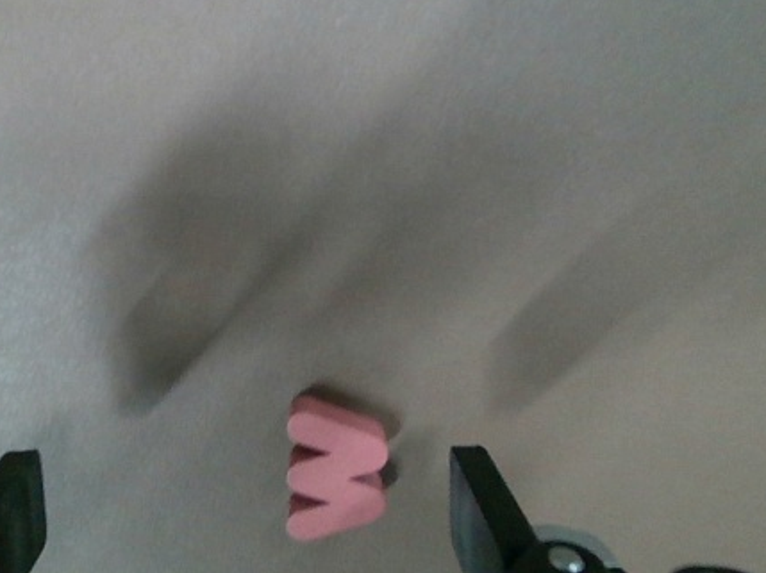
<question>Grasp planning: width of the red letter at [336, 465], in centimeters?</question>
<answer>Something like 2.3 centimeters.</answer>
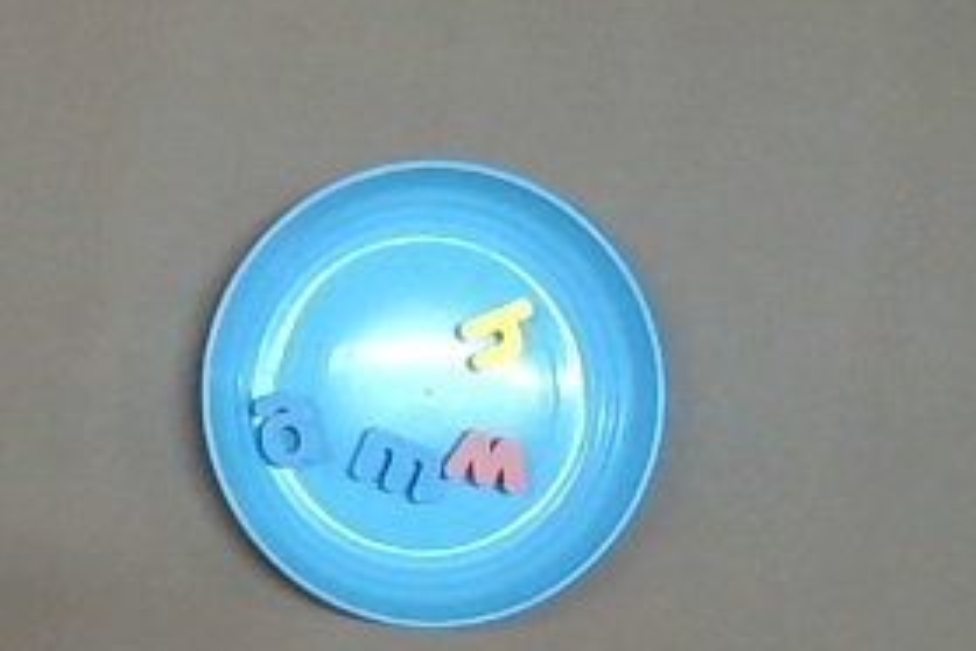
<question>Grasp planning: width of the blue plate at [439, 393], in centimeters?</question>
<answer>Something like 19.8 centimeters.</answer>
